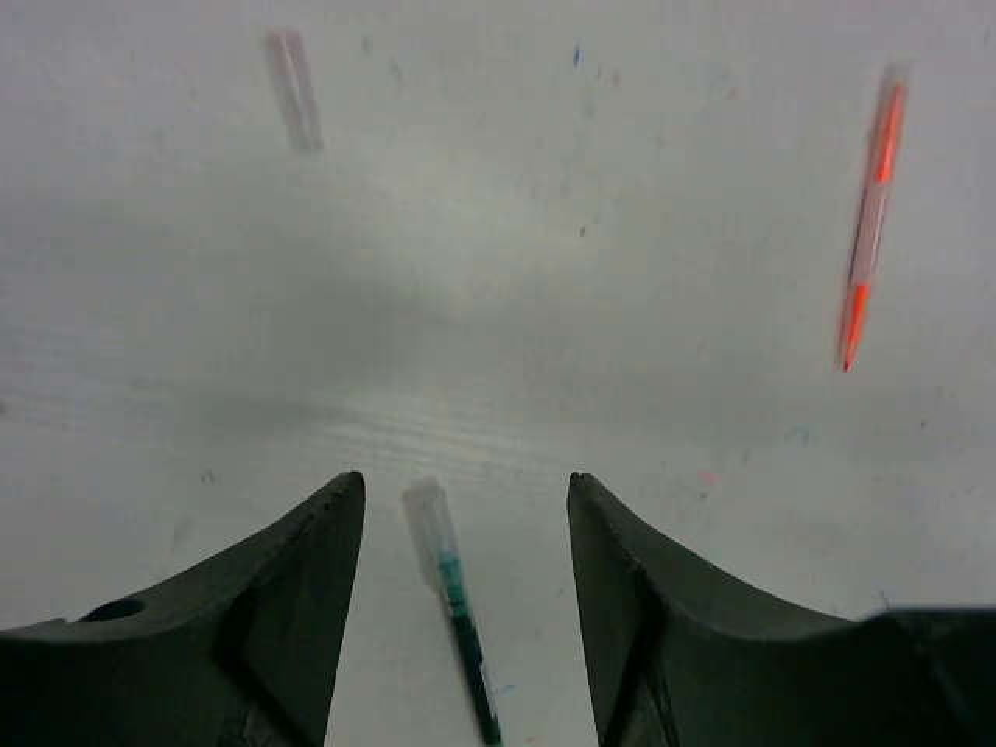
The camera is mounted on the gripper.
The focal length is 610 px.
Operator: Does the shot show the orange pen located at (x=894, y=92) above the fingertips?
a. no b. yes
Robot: b
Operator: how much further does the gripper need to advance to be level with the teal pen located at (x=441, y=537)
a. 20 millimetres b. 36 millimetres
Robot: b
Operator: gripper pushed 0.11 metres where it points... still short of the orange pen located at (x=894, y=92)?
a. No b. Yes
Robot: b
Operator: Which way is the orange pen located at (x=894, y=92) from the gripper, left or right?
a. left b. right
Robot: b
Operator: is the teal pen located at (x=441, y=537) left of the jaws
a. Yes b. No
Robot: a
